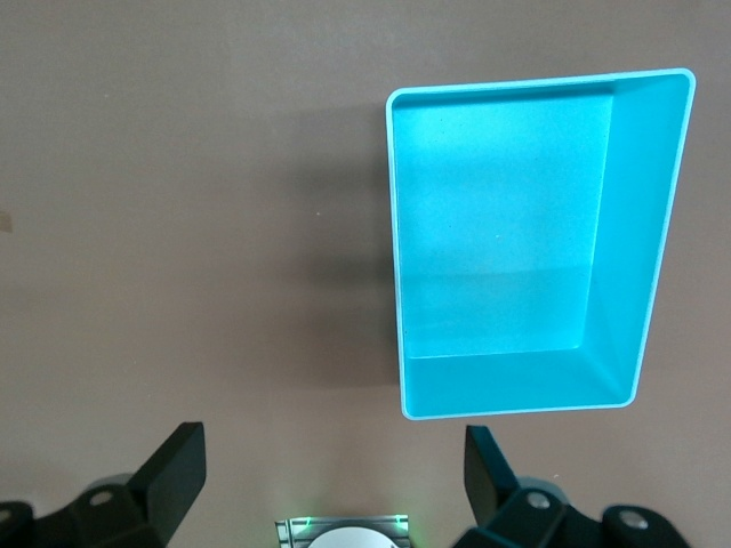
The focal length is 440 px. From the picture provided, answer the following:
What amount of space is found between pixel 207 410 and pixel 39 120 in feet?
1.250

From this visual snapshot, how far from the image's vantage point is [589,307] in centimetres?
51.5

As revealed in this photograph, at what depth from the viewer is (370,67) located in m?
0.425

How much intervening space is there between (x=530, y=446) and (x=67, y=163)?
65.8 cm

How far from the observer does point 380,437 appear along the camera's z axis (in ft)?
1.954

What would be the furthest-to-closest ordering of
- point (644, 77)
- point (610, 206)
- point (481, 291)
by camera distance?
point (481, 291) → point (610, 206) → point (644, 77)

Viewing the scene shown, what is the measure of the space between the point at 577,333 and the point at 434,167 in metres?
0.271

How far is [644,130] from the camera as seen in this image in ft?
1.286

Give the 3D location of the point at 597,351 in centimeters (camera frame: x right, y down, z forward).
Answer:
(26.3, 8.6, 50.3)

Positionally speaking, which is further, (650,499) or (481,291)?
(650,499)

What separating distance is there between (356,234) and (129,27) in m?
0.294

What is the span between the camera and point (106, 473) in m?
0.621

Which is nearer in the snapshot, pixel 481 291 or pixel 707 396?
pixel 481 291

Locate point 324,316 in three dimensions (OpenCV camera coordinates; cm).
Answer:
(-5.1, 4.9, 52.6)

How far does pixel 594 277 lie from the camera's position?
498 millimetres

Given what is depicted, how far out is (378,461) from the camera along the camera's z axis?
0.612m

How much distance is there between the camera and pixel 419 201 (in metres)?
0.473

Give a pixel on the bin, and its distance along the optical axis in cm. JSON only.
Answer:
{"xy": [651, 228], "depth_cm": 39.3}
